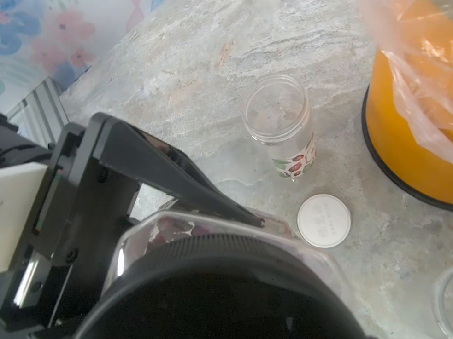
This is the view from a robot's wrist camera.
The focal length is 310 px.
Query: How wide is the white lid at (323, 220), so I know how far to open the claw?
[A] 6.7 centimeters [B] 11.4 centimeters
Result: A
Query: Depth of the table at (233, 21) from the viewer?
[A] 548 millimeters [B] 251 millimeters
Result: A
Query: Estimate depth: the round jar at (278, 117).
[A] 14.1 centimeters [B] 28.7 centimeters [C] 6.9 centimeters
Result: B
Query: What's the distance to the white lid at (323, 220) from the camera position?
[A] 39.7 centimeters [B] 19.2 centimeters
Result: A
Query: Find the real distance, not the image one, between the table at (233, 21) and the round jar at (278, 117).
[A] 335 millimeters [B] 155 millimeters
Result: A
